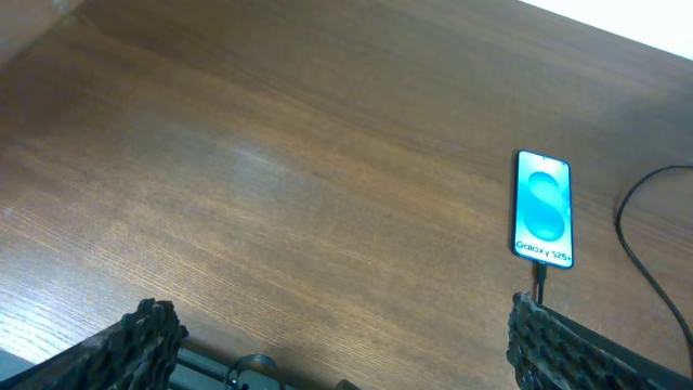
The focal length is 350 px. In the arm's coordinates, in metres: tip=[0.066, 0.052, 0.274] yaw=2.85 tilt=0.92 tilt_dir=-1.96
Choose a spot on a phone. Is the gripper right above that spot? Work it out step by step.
Phone: at (543, 223)
Going straight down, the gripper lands at: (307, 354)
Gap right in the image ≈ 0.288 m
Gap up in the image ≈ 0.155 m
Image right, in the arm's axes = (cos(yaw), sin(yaw)) = (cos(2.85), sin(2.85)) = (-0.958, 0.287)
Image up, in the arm's axes = (-sin(yaw), cos(yaw)) = (-0.287, -0.958)
Move = gap right × image right + gap up × image up = 0.288 × (-0.958, 0.287) + 0.155 × (-0.287, -0.958) = (-0.320, -0.066) m
Goal = tip + move = (0.066, 0.052) + (-0.320, -0.066) = (-0.254, -0.014) m
Distance to move = √((-0.320)² + (-0.066)²) = 0.327 m
Lined up (within 0.02 m)? 0.327 ≥ 0.02, so no
